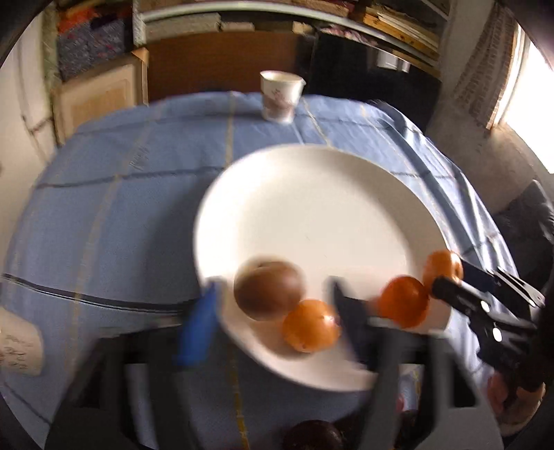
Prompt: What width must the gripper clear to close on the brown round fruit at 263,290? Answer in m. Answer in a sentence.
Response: The brown round fruit at 263,290 has a width of 0.041 meters.

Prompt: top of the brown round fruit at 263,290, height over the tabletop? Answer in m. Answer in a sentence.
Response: Measured up from the tabletop, the highest point of the brown round fruit at 263,290 is at 0.064 meters.

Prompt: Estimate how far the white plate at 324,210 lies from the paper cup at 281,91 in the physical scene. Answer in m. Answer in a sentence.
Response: The distance from the paper cup at 281,91 to the white plate at 324,210 is 0.215 meters.

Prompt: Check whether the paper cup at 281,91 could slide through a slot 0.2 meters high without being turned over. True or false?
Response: True.

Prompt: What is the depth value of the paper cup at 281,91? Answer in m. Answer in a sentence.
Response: In camera coordinates, the paper cup at 281,91 has a depth of 0.292 meters.

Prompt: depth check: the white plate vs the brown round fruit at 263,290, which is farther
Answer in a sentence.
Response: Checking the white plate against the brown round fruit at 263,290, the farther from the camera turns out to be the white plate.

